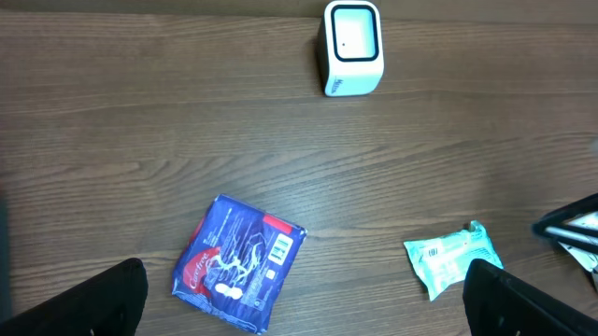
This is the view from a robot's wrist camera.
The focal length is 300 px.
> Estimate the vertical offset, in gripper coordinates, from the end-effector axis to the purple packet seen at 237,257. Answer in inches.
down: 6.6
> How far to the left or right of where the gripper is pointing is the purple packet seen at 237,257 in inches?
left: 2.8
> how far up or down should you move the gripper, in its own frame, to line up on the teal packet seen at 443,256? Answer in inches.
down: 9.1
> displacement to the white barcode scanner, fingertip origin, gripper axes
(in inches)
right: 2.9, up: 1.2, forward: 16.2
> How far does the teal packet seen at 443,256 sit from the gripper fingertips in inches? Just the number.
16.0
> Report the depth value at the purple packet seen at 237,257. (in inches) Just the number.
13.5
